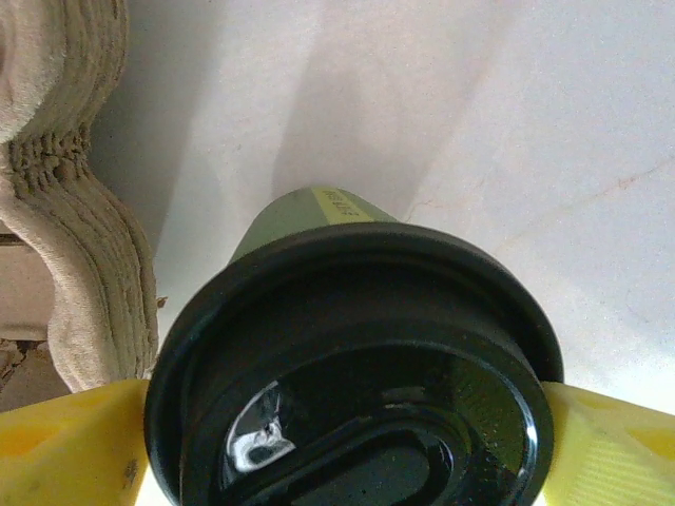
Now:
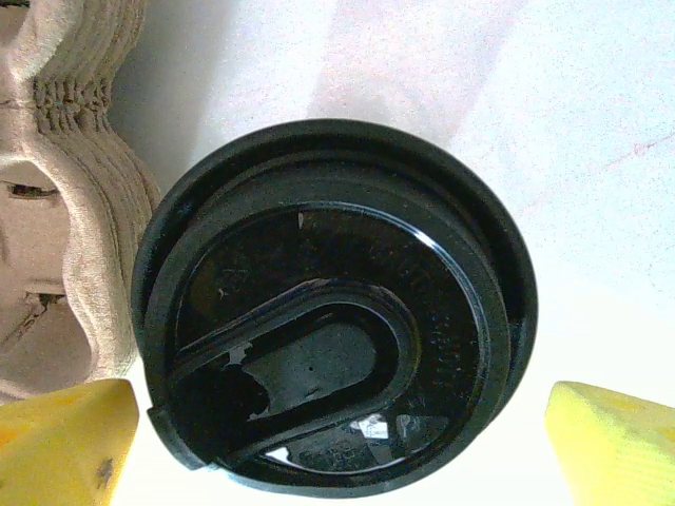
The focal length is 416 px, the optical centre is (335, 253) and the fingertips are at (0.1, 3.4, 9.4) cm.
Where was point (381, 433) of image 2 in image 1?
out of view
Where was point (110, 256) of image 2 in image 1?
[100, 322]
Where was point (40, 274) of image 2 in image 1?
[17, 320]
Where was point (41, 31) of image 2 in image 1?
[18, 95]
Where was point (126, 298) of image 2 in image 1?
[117, 359]
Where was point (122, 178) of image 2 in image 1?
[108, 233]
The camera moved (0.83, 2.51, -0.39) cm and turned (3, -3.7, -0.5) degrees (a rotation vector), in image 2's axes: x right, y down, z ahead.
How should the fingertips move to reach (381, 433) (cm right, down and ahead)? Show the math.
Same point in image 1: out of view, so can't triangulate
Depth by eye: about 8.6 cm
Right of the camera = (x - centre x) * depth / focal length = (381 - 335) * 8.6 / 416 = 1.0 cm
Down from the camera = (y - centre y) * depth / focal length = (433 - 253) * 8.6 / 416 = 3.7 cm
Offset = (right, down, depth) - fingertips = (1.0, 3.7, 8.6) - (0.1, 3.4, 9.4) = (0.9, 0.3, -0.8) cm
Is that point where the fingertips would close? yes
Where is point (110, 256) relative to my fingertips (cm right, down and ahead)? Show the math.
Same point in image 1: (100, 322)
Lens distortion: small
With the camera's turn undone = (100, 322) rotated by (-3, 3.7, 0.5) degrees = (132, 340)
Disparity in y = 340 - 256 = 84 px
Pixels from centre = 340 - 253 = 87 px
Depth = (focal length * move down - pixels from centre * move ahead) / disparity = (416 * 2.51 - 87 * (-0.39)) / 84 = (1044.16 - (-33.93)) / 84 = 1078.09 / 84 = 12.8 cm
Right of the camera = (x - centre x) * depth / focal length = (110 - 335) * 12.8 / 416 = -6.9 cm
Down from the camera = (y - centre y) * depth / focal length = (256 - 253) * 12.8 / 416 = 0.1 cm
Offset = (right, down, depth) - fingertips = (-6.9, 0.1, 12.8) - (0.1, 3.4, 9.4) = (-7.0, -3.3, 3.4) cm
Is that point where the fingertips would close? no
